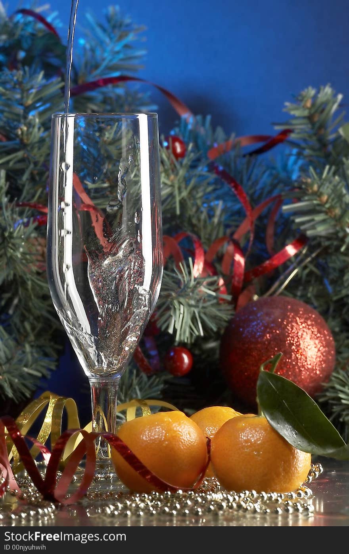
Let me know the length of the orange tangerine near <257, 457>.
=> 49 millimeters
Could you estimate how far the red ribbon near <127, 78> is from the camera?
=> 817 millimeters
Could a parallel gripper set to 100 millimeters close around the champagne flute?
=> yes
